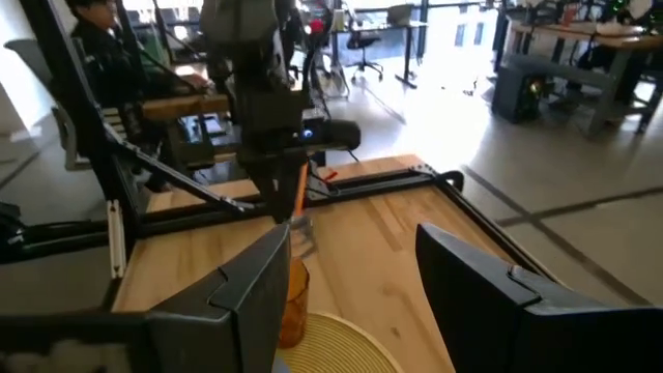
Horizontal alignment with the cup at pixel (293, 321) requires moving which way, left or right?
left
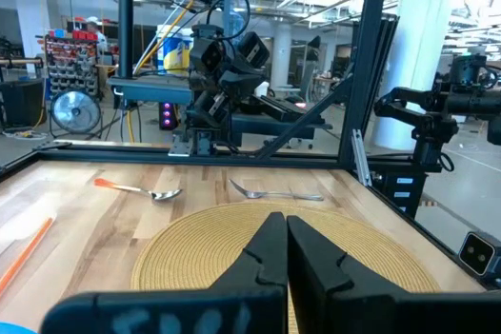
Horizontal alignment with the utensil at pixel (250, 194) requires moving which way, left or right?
left
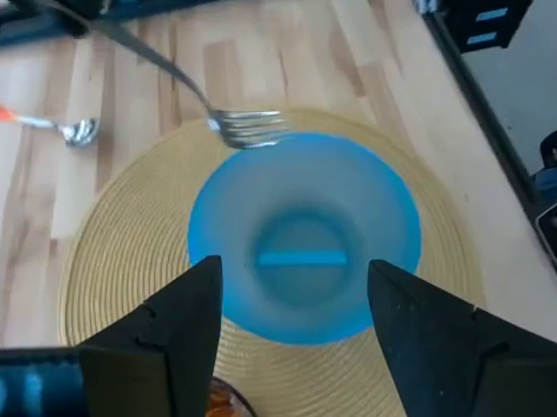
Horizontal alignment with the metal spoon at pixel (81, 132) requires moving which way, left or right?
left
